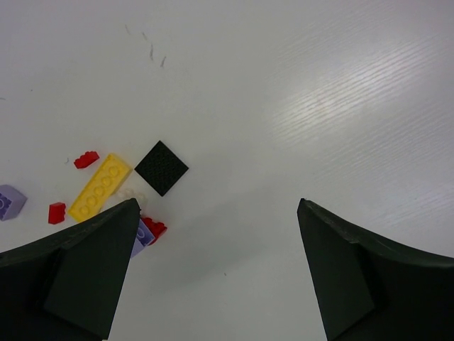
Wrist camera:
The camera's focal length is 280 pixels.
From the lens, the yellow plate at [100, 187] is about 33.4 cm away.
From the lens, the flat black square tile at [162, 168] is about 32.9 cm away.
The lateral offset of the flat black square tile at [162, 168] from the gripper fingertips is 7.2 cm left.
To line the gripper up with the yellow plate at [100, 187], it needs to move 14.8 cm left.
